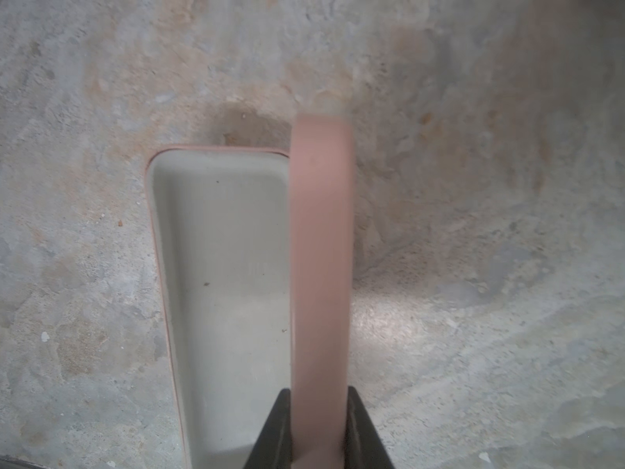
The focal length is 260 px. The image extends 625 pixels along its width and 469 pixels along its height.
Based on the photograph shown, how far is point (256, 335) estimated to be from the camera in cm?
13.1

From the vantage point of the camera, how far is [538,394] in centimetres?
12.8

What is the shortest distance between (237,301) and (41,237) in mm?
165

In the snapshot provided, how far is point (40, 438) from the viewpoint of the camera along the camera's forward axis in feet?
0.76

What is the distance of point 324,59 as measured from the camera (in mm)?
122

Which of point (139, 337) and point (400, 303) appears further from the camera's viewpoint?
point (139, 337)

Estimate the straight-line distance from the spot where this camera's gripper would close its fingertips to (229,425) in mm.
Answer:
87

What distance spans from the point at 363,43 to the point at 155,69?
107 millimetres

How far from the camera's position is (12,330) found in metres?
0.21

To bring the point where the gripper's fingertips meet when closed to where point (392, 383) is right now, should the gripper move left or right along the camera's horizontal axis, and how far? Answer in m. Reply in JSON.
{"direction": "right", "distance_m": 0.043}

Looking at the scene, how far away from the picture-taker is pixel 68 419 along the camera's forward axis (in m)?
0.22

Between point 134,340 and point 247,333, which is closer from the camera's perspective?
point 247,333

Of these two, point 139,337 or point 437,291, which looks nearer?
point 437,291

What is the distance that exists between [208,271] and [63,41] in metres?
0.15

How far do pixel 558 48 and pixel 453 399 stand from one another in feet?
0.52

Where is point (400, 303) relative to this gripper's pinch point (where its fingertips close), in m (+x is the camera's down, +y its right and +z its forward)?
(-0.020, 0.043, 0.043)

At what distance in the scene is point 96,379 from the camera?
0.20 m

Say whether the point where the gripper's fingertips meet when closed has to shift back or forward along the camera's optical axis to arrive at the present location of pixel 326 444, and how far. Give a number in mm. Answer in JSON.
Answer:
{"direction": "back", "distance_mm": 23}

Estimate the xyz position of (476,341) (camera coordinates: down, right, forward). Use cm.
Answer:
(5.1, 8.4, 13.1)

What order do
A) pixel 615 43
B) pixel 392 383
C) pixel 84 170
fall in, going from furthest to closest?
pixel 84 170 > pixel 392 383 > pixel 615 43

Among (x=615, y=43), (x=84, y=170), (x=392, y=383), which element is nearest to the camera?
(x=615, y=43)

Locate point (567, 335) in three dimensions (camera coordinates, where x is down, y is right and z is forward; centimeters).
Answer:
(4.5, 12.1, 12.0)

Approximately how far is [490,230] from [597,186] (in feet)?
0.14

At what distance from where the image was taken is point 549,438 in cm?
13.1

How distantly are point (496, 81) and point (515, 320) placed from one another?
0.10 metres

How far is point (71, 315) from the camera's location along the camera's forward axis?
19.4cm

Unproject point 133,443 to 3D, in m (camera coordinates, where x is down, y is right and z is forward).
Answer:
(0.154, -0.142, 0.206)
